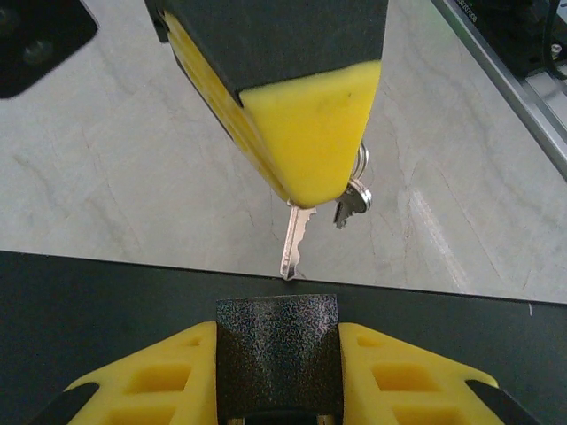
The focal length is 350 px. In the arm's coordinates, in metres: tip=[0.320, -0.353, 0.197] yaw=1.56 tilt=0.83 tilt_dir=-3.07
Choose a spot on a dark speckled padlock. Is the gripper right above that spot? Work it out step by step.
Dark speckled padlock: at (277, 350)
Spot straight below the gripper: (281, 345)
Offset right in the image ≈ 0.000 m
Offset up in the image ≈ -0.002 m
Image right, in the arm's axes = (cos(yaw), sin(yaw)) = (cos(1.56), sin(1.56)) = (0.011, 1.000)
Image up, in the arm's axes = (-sin(yaw), cos(yaw)) = (-1.000, 0.011)
Move = offset right · image right + offset up · image up = 0.000 · (0.011, 1.000) + (-0.002) · (-1.000, 0.011) = (0.002, 0.000) m
Target = tip + move = (0.320, -0.353) + (0.002, 0.000) = (0.322, -0.353) m
Length of the move = √(0.002² + 0.000²) = 0.002 m
Lined up (within 0.02 m)? 0.002 < 0.02, so yes
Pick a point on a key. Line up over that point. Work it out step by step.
Key: at (298, 239)
Spot straight below the gripper: (281, 345)
Offset right in the image ≈ 0.006 m
Offset up in the image ≈ 0.027 m
Image right, in the arm's axes = (cos(yaw), sin(yaw)) = (cos(1.56), sin(1.56)) = (0.011, 1.000)
Image up, in the arm's axes = (-sin(yaw), cos(yaw)) = (-1.000, 0.011)
Move = offset right · image right + offset up · image up = 0.006 · (0.011, 1.000) + 0.027 · (-1.000, 0.011) = (-0.027, 0.006) m
Target = tip + move = (0.320, -0.353) + (-0.027, 0.006) = (0.293, -0.347) m
Length of the move = √((-0.027)² + 0.006²) = 0.028 m
Already lined up (within 0.02 m)? 0.028 ≥ 0.02, so no
